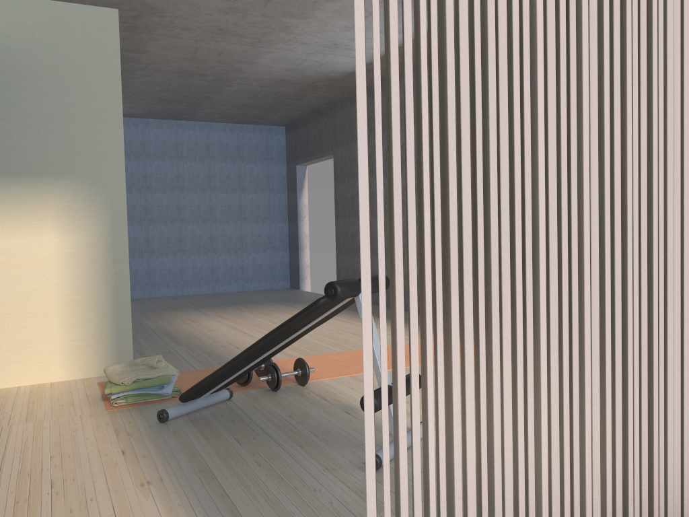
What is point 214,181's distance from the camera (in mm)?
9703

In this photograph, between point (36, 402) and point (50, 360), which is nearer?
point (36, 402)

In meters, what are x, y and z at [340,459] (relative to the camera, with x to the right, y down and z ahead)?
(-0.02, 0.84, 2.50)

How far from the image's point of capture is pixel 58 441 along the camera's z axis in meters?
2.82

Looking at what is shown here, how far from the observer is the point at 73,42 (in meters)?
3.97

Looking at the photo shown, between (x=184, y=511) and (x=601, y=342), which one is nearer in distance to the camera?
(x=601, y=342)

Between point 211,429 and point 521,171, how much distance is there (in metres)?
2.27

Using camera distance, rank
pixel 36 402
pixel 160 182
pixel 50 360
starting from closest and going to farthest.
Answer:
pixel 36 402 < pixel 50 360 < pixel 160 182

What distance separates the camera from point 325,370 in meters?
4.10

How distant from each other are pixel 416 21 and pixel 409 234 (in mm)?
376

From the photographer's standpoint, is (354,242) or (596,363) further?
(354,242)

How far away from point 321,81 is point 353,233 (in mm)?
2041

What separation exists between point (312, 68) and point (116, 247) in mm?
3435

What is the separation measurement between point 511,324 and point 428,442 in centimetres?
29

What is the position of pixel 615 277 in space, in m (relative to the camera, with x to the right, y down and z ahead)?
(0.57, 0.04, 1.25)

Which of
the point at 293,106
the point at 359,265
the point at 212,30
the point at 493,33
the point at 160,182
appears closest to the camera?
the point at 493,33

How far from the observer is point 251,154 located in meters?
9.96

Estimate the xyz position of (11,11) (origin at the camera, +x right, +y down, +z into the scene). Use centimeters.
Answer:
(-213, -158, 381)

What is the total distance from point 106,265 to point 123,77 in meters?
3.51

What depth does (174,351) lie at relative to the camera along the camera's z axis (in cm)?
491

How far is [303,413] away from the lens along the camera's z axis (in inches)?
124

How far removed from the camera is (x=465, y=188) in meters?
1.07

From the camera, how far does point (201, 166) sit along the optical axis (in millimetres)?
9595
